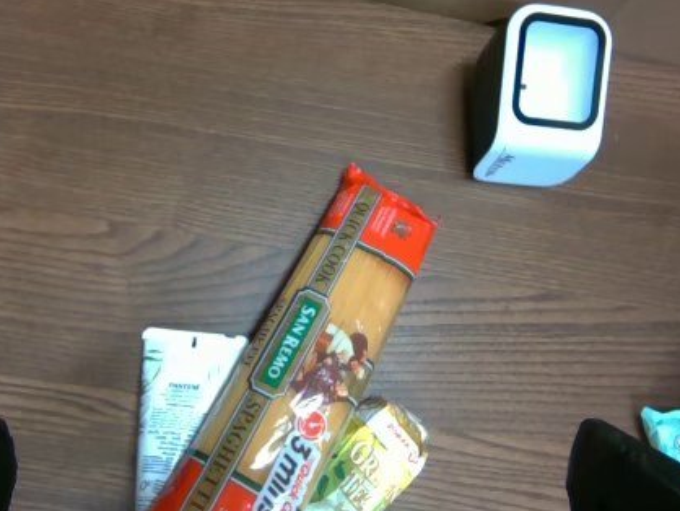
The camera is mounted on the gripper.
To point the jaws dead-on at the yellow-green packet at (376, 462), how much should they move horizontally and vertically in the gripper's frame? 0.060 m right, then 0.194 m down
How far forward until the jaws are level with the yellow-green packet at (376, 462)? roughly 0.178 m
